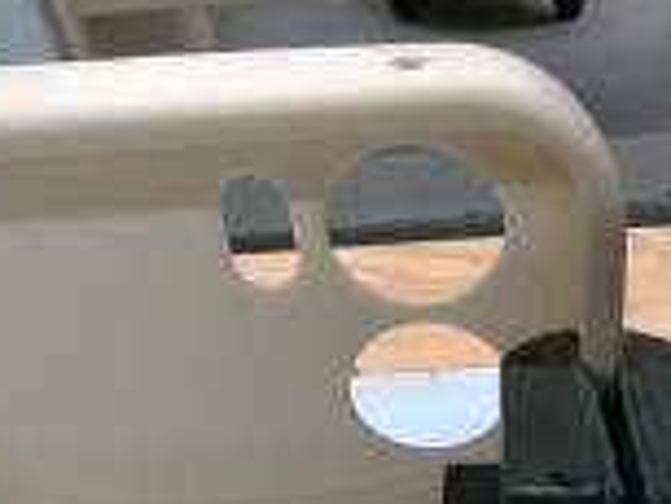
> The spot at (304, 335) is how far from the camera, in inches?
About 5.0 inches from the camera.
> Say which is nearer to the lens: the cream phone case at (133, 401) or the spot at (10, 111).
Should be the spot at (10, 111).
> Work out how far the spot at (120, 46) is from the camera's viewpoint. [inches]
About 60.9 inches.
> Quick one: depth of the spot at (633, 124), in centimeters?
About 159.8 centimeters.
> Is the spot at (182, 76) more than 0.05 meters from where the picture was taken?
Yes
